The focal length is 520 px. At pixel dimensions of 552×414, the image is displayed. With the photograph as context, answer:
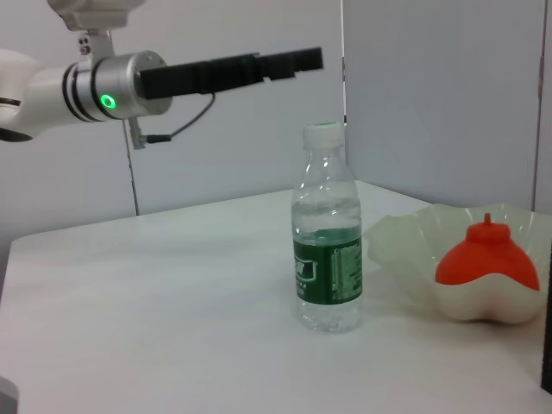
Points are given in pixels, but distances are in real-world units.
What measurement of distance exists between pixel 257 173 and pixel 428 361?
0.613 m

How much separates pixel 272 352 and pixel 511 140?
0.441m

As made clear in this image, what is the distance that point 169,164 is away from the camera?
0.901 m

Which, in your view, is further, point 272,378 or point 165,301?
point 165,301

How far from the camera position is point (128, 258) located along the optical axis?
690mm

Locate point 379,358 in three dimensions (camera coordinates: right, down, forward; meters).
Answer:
(0.077, 0.119, 0.415)

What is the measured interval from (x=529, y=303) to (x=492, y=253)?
0.052 m

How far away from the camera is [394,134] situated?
88.4 cm

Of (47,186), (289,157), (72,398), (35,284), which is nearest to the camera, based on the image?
(72,398)

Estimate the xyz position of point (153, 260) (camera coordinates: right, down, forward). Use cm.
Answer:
(-16.6, 6.8, 67.6)

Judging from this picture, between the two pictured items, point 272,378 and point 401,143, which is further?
point 401,143

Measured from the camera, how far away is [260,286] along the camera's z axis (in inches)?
22.41

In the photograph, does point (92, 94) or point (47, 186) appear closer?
point (92, 94)

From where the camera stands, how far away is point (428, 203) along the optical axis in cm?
83.7

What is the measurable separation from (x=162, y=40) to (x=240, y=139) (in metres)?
0.209

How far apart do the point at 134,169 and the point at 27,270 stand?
26.3cm

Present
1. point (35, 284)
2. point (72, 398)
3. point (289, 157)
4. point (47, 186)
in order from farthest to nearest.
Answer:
1. point (289, 157)
2. point (47, 186)
3. point (35, 284)
4. point (72, 398)

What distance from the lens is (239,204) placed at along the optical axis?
91.7cm

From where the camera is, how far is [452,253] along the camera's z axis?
483mm

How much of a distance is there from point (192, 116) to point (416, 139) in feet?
1.230

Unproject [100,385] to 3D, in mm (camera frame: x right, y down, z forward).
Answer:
(-141, 138, 410)

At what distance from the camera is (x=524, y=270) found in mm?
451

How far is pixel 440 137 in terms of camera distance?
791mm
